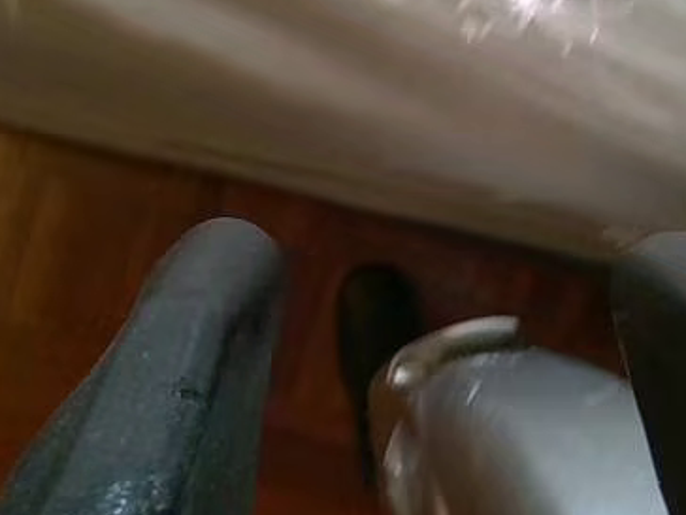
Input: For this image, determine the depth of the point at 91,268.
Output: About 66.9 cm from the camera.
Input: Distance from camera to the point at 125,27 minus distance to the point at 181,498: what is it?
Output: 17.2 cm, approximately.
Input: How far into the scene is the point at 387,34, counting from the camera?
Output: 21.9 cm or so.
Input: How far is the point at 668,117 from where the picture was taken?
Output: Around 21.6 cm.
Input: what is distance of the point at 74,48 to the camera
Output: I'd estimate 24.1 cm.
